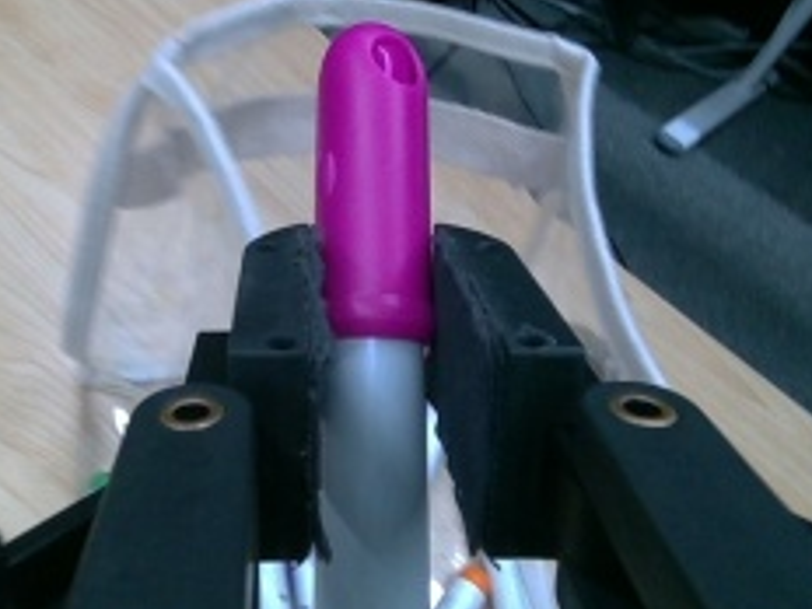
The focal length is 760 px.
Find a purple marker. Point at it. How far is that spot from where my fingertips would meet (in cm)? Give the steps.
Where the fingertips would meet: at (370, 279), depth ≈ 11.2 cm
Purple marker: at (376, 92), depth ≈ 9.4 cm
Ahead = object depth - fingertip depth = 9.4 - 11.2 = -1.8 cm
Right of the fingertips ≈ -0.1 cm
Down from the fingertips ≈ -2.4 cm
Total distance = √(ahead² + right² + down²) = √((-1.8)² + (-0.1)² + (-2.4)²) = 3.0 cm
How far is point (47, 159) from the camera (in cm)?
44.9
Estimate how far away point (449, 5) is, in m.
1.785
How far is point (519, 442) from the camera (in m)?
0.070
